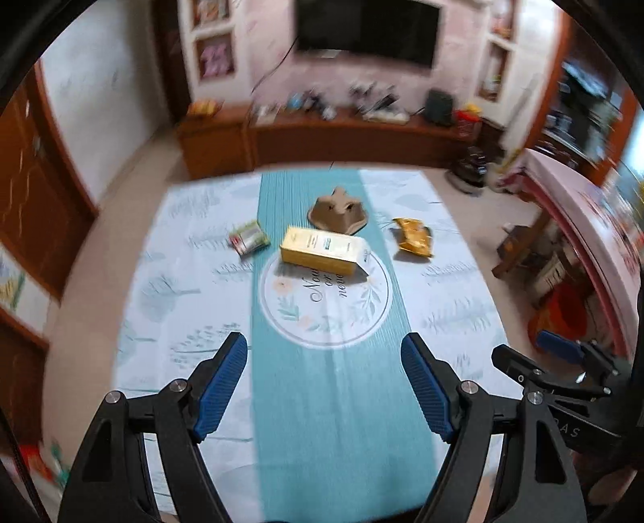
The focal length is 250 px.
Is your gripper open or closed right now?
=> Both grippers in view are open, with their fingers spread apart.
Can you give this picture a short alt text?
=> Two black grippers with blue pads reach toward a table holding a few small packages and a brown molded piece in a living room.
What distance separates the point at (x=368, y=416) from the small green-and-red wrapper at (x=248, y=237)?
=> Roughly 34.0 centimetres.
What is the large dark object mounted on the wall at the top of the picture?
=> It is a flat-screen television.
